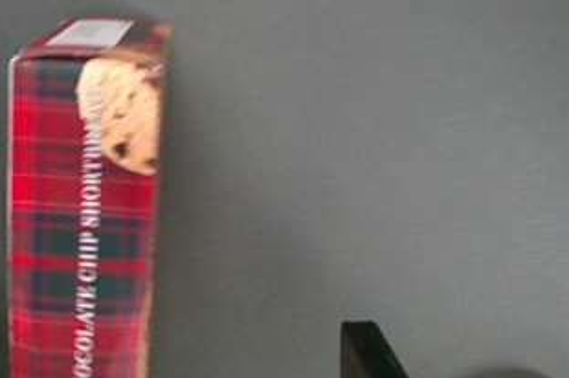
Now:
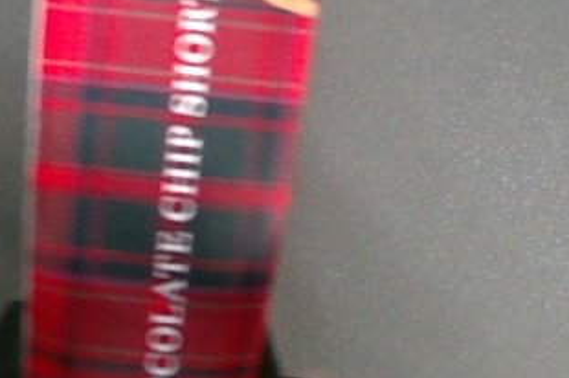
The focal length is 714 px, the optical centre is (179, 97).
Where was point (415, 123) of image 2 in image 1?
[250, 192]
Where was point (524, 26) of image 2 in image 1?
[314, 129]
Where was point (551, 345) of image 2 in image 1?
hidden
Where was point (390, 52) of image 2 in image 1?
[229, 149]
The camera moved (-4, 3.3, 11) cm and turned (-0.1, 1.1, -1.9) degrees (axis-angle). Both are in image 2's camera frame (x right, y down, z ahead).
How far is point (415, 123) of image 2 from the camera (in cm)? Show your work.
In image 1: (250, 192)
Lens distortion: small
Corrected for the turn = (250, 192) rotated by (0.1, -1.1, 1.9) degrees = (233, 193)
Shift in x = 233 - 415 = -182 px
Pixels from centre = 233 - 179 = 54 px
Depth = (focal length × move right - pixels from centre × move ahead) / shift = (714 × (-4) - 54 × 11) / (-182) = (-2856 - 594) / (-182) = -3450 / (-182) = 19.0 cm
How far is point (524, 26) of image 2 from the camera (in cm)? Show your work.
In image 1: (314, 129)
Lens distortion: small
Corrected for the turn = (314, 129) rotated by (0.1, -1.1, 1.9) degrees = (299, 132)
Shift in x = 299 - 524 = -225 px
Pixels from centre = 299 - 179 = 120 px
Depth = (focal length × move right - pixels from centre × move ahead) / shift = (714 × (-4) - 120 × 11) / (-225) = (-2856 - 1320) / (-225) = -4176 / (-225) = 18.6 cm
